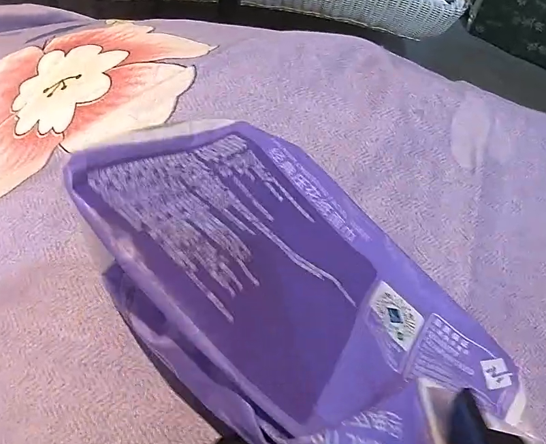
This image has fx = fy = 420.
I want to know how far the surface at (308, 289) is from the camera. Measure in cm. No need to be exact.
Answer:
12 cm
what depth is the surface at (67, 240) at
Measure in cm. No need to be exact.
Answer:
16 cm
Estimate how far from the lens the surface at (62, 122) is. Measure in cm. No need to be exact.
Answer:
20 cm
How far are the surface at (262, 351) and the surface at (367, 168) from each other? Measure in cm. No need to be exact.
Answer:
12 cm
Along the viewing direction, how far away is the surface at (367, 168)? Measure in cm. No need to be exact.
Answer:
19 cm
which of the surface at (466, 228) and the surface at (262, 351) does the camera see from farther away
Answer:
the surface at (466, 228)
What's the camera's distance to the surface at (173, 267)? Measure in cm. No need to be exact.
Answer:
10 cm
